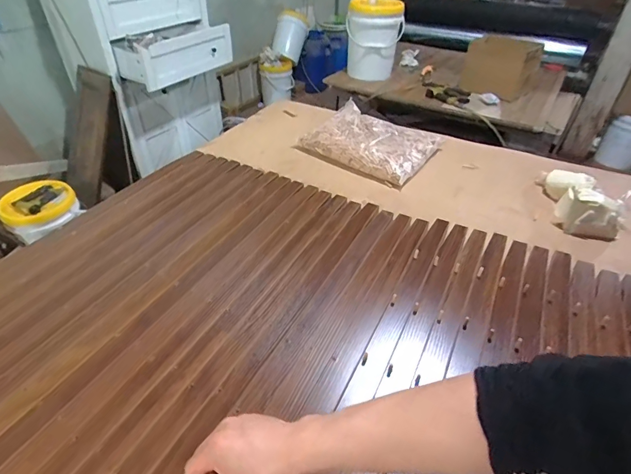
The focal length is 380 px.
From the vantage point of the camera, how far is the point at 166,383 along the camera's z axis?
21.44 inches

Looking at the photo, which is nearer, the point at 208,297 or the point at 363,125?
the point at 208,297

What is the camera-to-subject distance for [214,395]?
0.528 m

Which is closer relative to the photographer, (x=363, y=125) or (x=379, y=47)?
(x=363, y=125)

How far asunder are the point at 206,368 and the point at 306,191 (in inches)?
18.73

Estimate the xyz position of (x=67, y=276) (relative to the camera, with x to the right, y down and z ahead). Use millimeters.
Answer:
(-439, 70, 678)

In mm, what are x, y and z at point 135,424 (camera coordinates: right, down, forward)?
(-234, 244, 500)

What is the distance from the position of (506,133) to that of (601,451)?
1.992 metres

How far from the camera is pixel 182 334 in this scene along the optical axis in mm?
607

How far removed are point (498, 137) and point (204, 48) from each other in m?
1.675

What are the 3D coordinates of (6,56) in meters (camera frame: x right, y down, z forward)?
(-1.467, -0.857, 1.820)

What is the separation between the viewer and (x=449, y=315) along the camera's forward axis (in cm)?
62.6

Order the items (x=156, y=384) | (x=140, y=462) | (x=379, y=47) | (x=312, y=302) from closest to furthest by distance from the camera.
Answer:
1. (x=140, y=462)
2. (x=156, y=384)
3. (x=312, y=302)
4. (x=379, y=47)

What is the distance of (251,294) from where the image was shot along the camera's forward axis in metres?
0.667

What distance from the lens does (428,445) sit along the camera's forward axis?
1.066ft

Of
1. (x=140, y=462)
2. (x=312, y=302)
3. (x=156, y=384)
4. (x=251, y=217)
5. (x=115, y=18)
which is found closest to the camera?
(x=140, y=462)

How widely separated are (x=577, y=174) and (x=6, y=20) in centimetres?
238.0

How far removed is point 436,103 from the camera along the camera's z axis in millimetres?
2005

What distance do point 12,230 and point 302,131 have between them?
140.6 centimetres

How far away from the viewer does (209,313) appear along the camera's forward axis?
634mm

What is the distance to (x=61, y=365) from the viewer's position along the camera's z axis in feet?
1.825

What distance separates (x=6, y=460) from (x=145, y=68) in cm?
183.4
